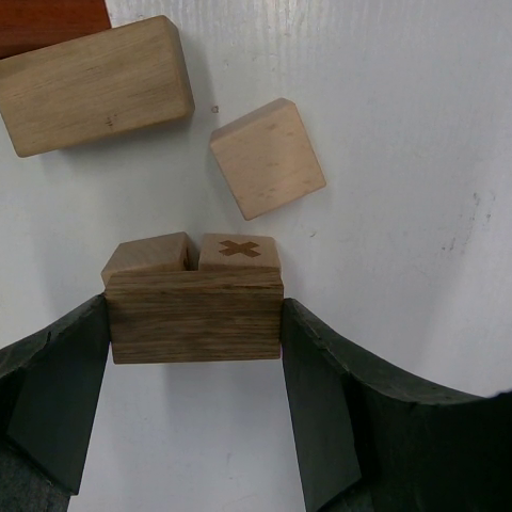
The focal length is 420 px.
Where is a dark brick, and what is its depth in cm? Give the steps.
Position in the image: (193, 309)
Edges: (194, 271), (196, 361)
Size in the image = √((196 − 194)² + (361 − 271)²) = 90 px
Real size ≈ 3.2 cm
Distance = focal length × real size ÷ size in the image = 420 × 3.2 ÷ 90 = 14.9 cm
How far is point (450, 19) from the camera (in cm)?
14.3
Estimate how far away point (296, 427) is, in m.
0.120
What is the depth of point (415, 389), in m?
0.070
